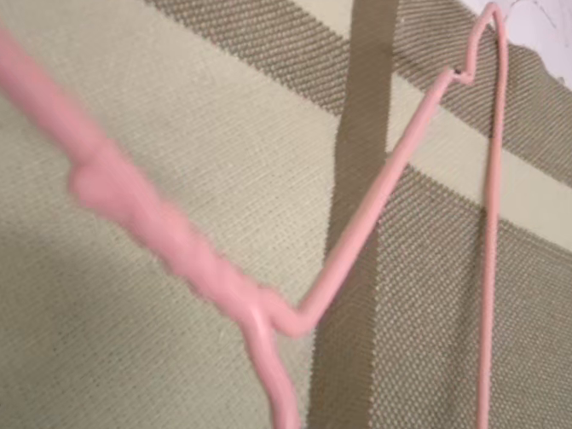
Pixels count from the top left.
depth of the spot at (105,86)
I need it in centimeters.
14 cm
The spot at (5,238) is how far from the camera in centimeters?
13 cm
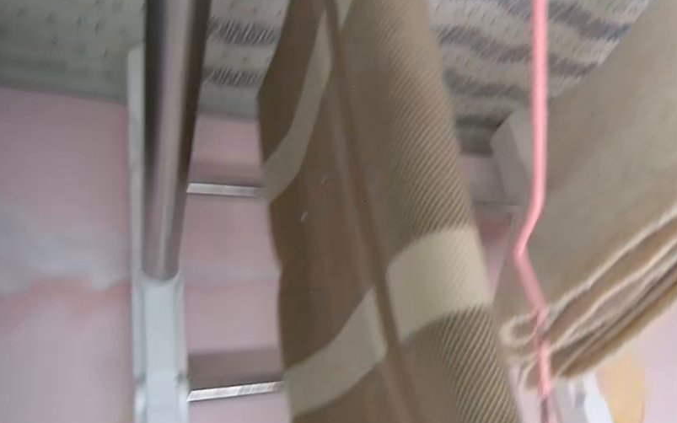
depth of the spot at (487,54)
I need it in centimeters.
58 cm
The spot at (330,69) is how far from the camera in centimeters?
27 cm
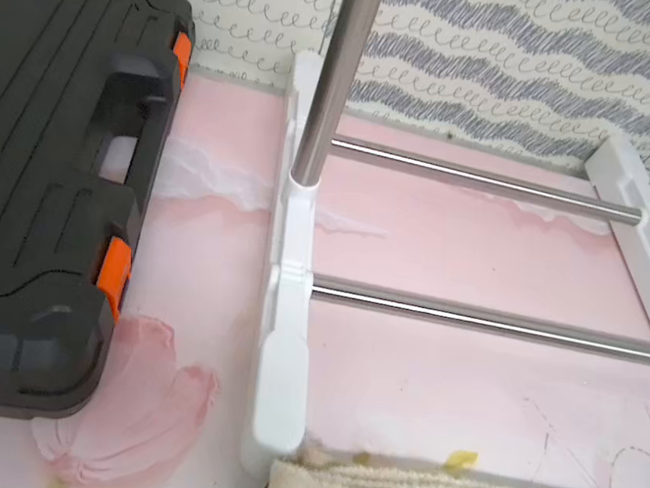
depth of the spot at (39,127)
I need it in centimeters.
34 cm
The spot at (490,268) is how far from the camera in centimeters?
49 cm
